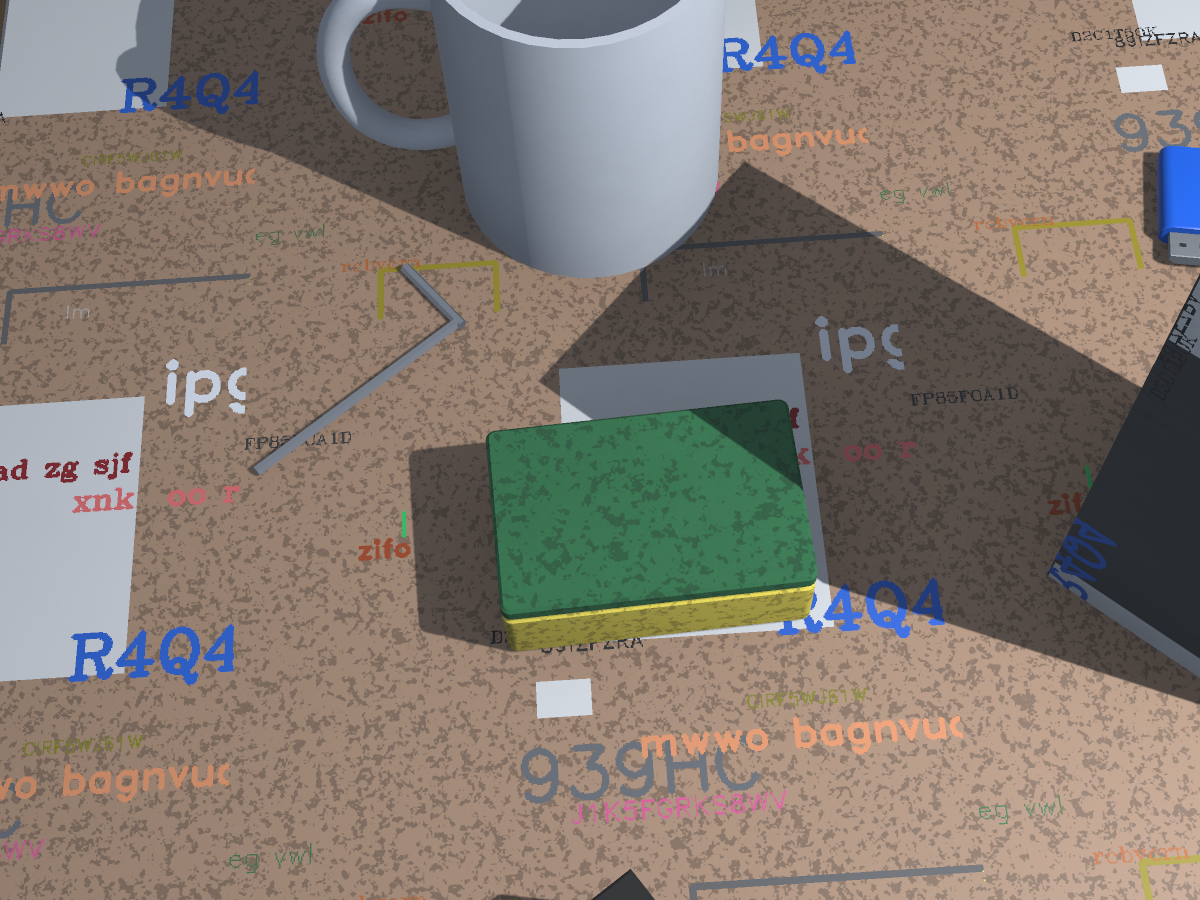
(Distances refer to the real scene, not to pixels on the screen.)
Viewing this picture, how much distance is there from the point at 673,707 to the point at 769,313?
133 mm

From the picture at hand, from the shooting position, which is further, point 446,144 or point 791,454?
point 446,144

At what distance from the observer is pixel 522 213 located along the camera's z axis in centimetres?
52.3

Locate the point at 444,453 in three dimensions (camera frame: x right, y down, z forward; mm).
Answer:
(-47, 1, 520)

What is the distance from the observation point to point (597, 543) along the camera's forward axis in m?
0.470

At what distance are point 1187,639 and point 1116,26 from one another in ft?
0.756

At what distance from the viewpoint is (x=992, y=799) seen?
1.529 feet

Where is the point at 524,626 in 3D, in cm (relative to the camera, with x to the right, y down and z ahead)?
(-2.1, 4.9, 47.2)

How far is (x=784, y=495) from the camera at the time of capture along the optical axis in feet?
1.558

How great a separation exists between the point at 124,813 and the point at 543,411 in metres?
0.169

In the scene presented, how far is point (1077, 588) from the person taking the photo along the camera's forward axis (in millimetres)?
488

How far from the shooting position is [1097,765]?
46.9cm

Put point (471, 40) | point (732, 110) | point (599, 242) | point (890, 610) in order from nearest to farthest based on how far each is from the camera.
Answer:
point (471, 40), point (890, 610), point (599, 242), point (732, 110)

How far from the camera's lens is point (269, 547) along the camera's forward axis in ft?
1.666

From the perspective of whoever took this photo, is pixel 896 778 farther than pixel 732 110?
No

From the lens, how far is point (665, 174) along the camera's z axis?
51.0cm

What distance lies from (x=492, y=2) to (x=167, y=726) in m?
0.240
